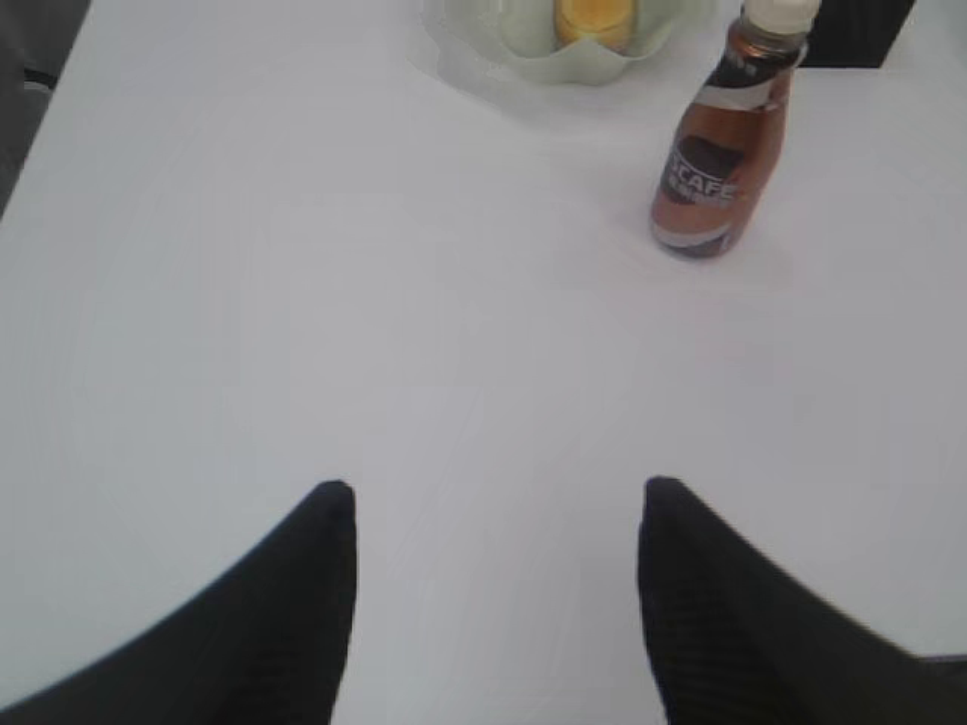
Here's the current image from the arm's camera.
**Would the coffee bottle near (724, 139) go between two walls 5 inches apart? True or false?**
true

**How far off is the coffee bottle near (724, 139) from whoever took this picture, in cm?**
roughly 38 centimeters

